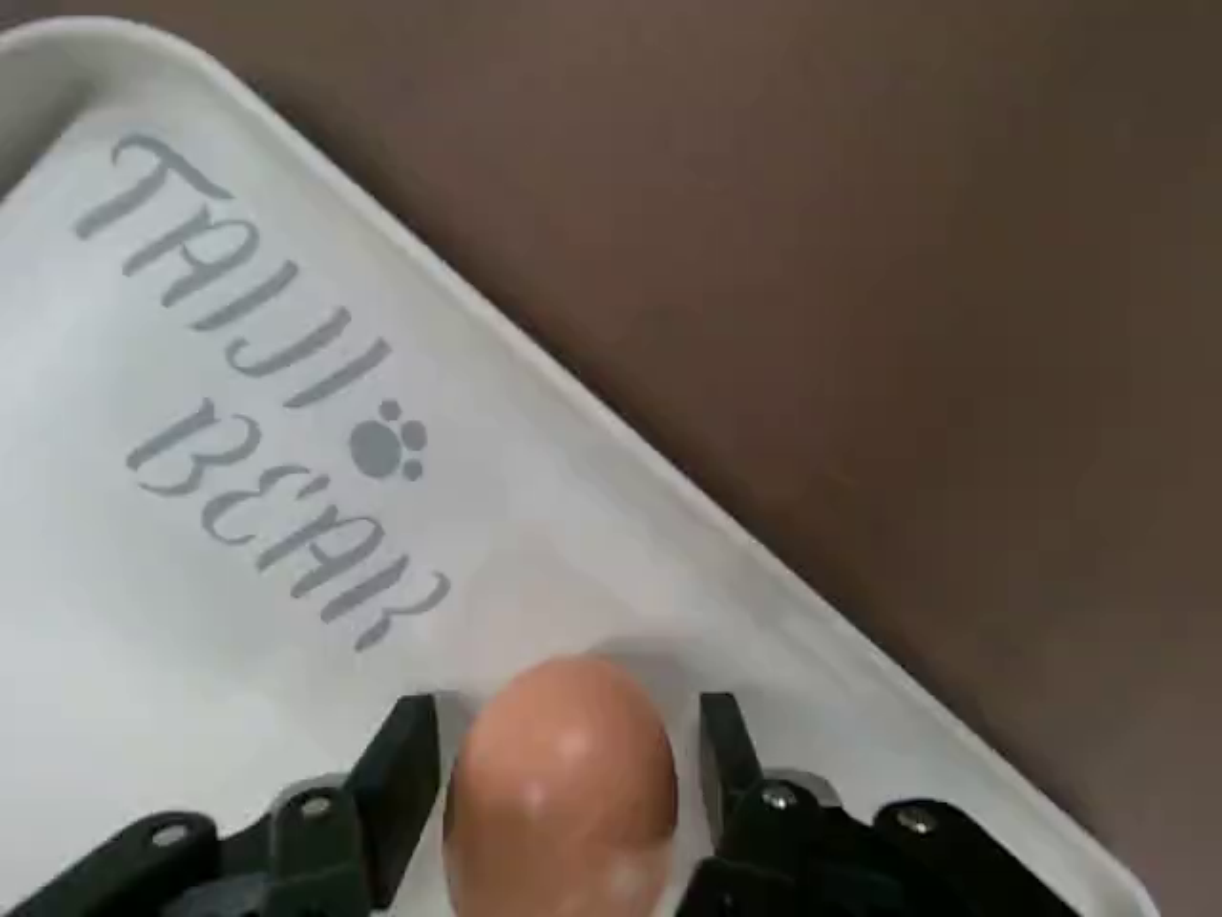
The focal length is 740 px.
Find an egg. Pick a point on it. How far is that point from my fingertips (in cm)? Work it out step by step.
Where the fingertips would meet: at (572, 721), depth ≈ 15.6 cm
Egg: at (562, 772), depth ≈ 12.5 cm
Ahead = object depth − fingertip depth = 12.5 − 15.6 = -3.1 cm
Right of the fingertips ≈ 0.0 cm
Down from the fingertips ≈ -0.2 cm
Distance = √(ahead² + right² + down²) = √((-3.1)² + 0.0² + (-0.2)²) = 3.1 cm
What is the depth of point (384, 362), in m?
0.15
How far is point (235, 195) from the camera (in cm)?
14.4
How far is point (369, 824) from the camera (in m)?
0.11
